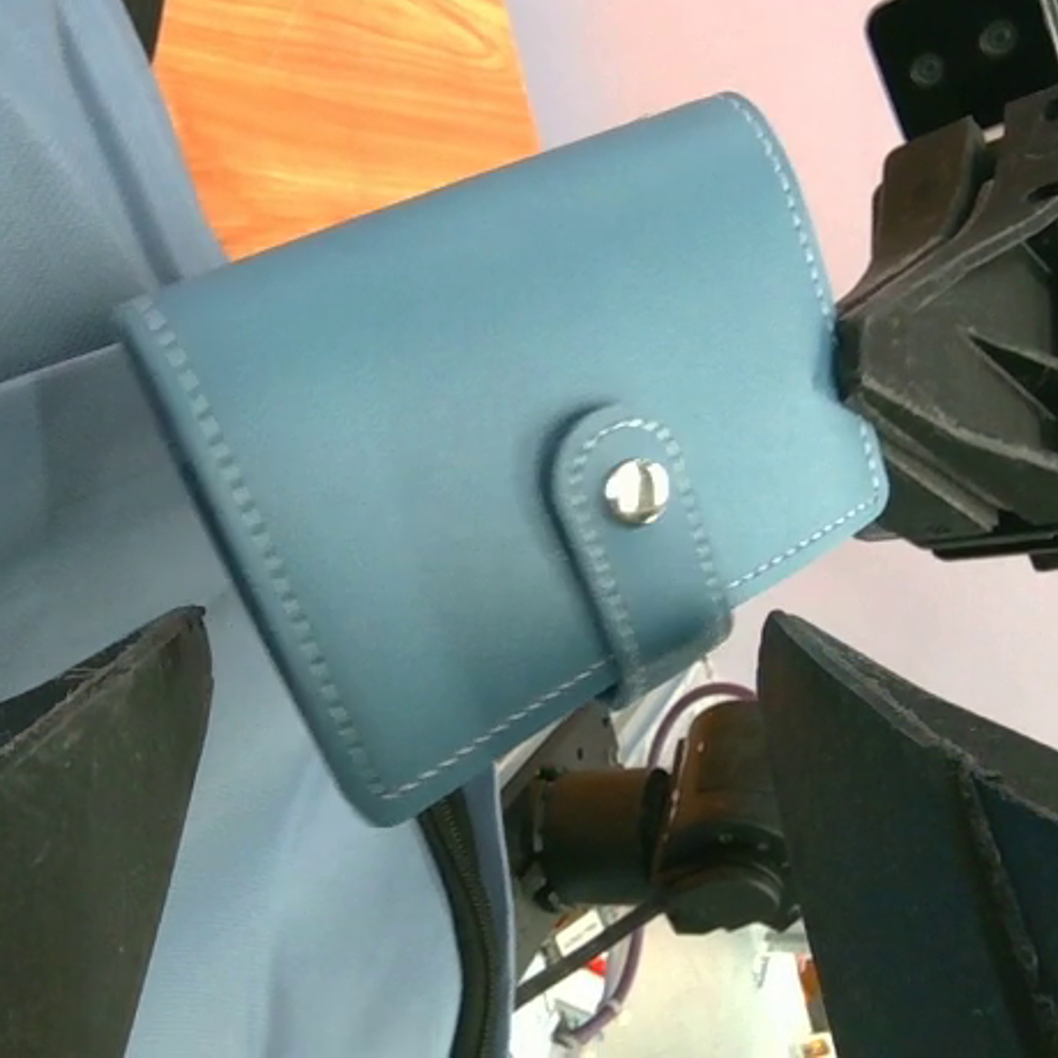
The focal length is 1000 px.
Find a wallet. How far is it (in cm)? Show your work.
Location: (517, 436)
Edge pixels: (429, 194), (652, 685)
Size in the image = √((652 − 429)² + (685 − 194)²) = 539 px
Real size ≈ 7.7 cm
Distance = focal length × real size / size in the image = 1000 × 7.7 / 539 = 14.3 cm
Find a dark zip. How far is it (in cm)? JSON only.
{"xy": [475, 948], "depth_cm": 25.6}
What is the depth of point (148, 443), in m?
0.170
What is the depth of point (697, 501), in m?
0.148
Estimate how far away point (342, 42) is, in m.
0.463
